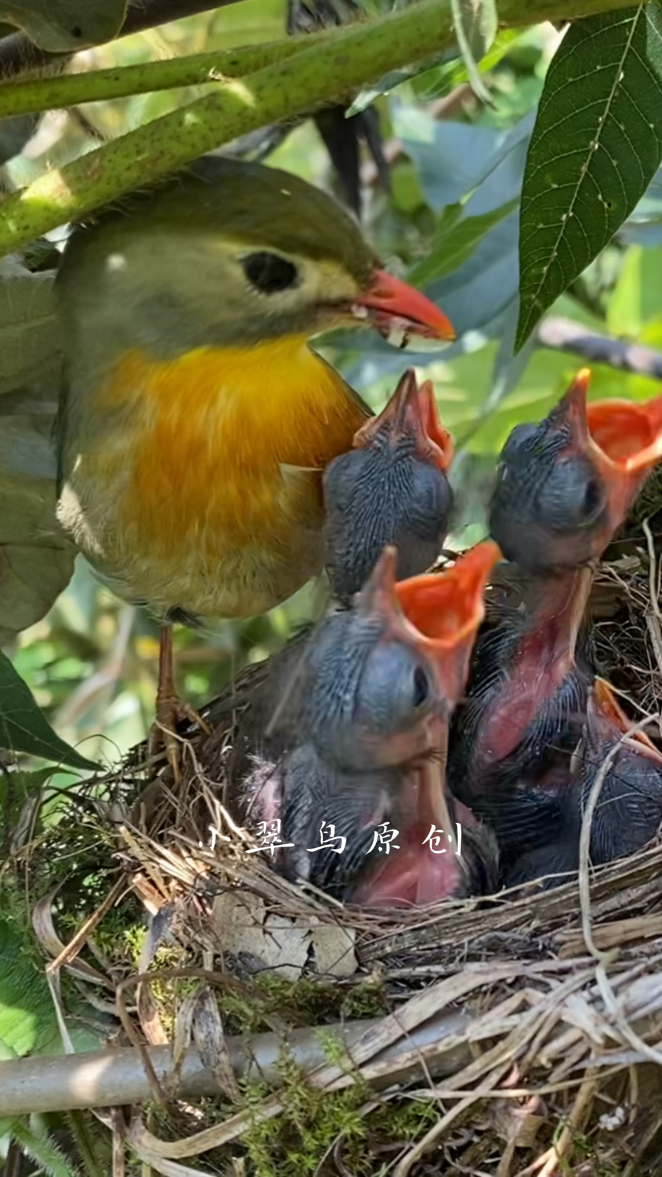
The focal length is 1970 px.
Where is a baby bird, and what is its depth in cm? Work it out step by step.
Pixel: (385, 744)
Edge pixels: (364, 903), (392, 553)
Size in pixels = sqrt((392 - 364)^2 + (903 - 553)^2) = 351 px
True size ≈ 4.8 cm
Distance from the camera = focal length * true size / size in pixels = 1970 * 4.8 / 351 = 26.9 cm
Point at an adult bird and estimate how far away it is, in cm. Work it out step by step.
Pixel: (213, 389)
Edge pixels: (176, 775), (251, 167)
Size in pixels = sqrt((251 - 176)^2 + (775 - 167)^2) = 613 px
True size ≈ 9.0 cm
Distance from the camera = focal length * true size / size in pixels = 1970 * 9.0 / 613 = 28.9 cm
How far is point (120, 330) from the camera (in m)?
0.29
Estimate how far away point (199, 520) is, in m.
0.29
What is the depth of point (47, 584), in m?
0.34
